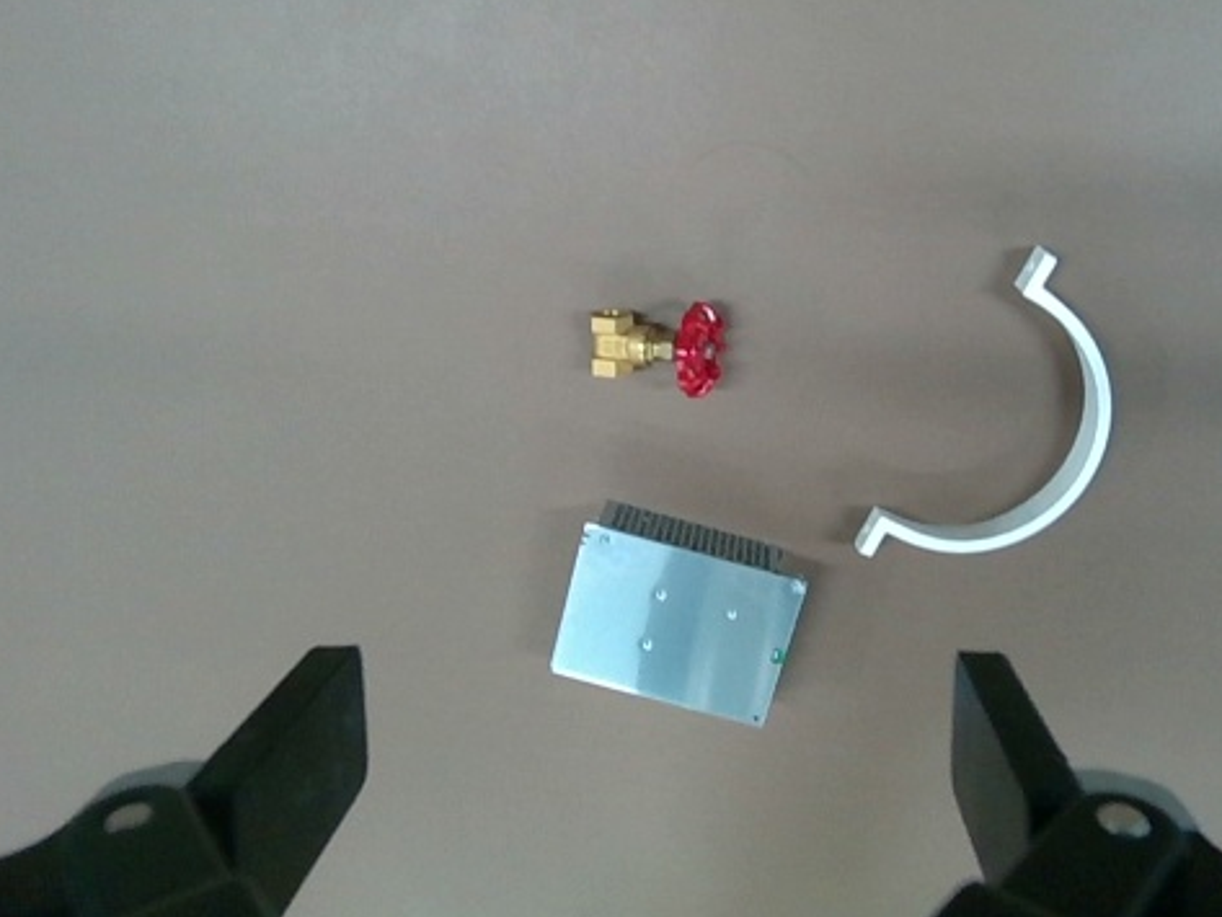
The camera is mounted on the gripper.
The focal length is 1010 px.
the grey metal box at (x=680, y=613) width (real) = 12.8 centimetres
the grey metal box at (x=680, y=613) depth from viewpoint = 57.1 centimetres
